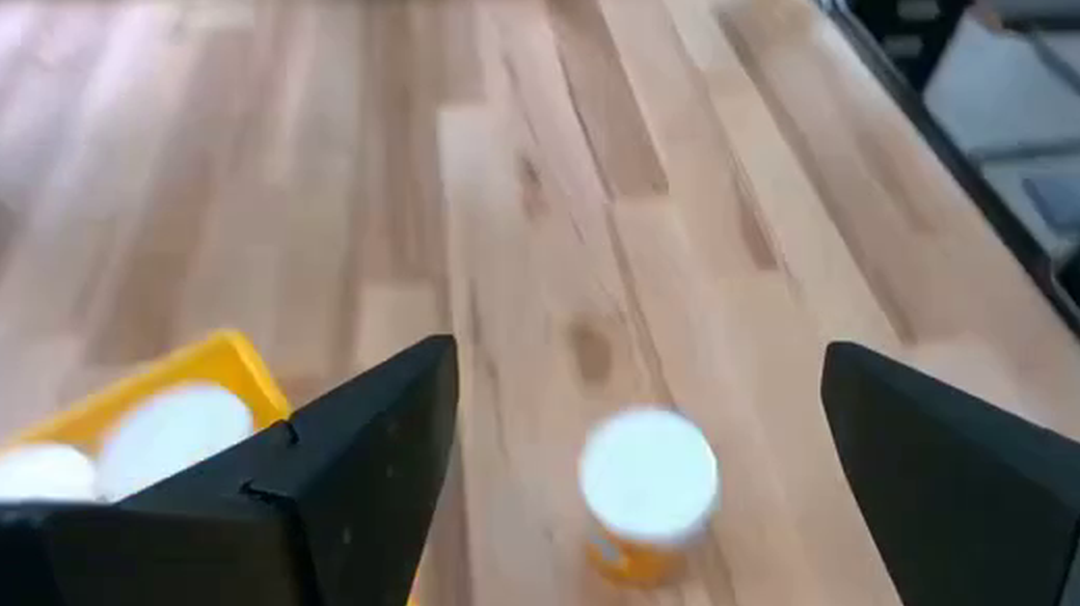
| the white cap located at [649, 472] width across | 44 mm |
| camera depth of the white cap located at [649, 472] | 217 mm |
